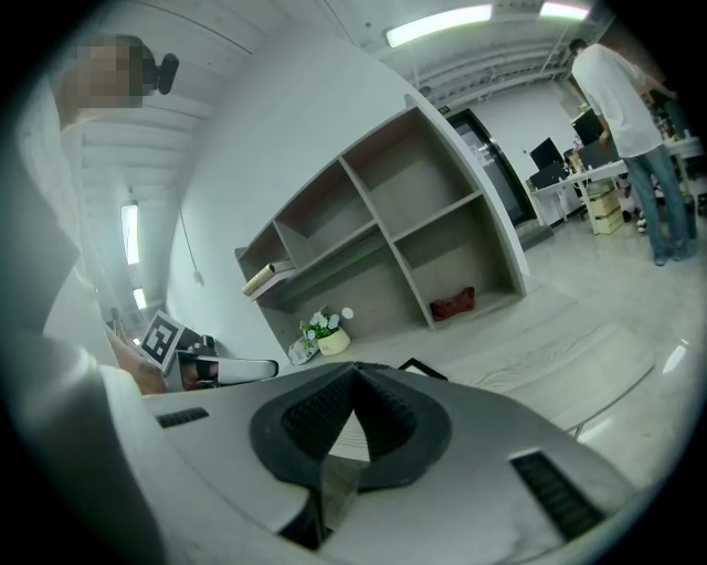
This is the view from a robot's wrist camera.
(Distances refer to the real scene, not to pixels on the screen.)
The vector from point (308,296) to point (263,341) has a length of 0.642 m.
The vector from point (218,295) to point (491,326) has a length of 1.695 m.
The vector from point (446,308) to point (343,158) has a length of 0.527 m.
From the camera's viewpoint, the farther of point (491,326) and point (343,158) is point (343,158).
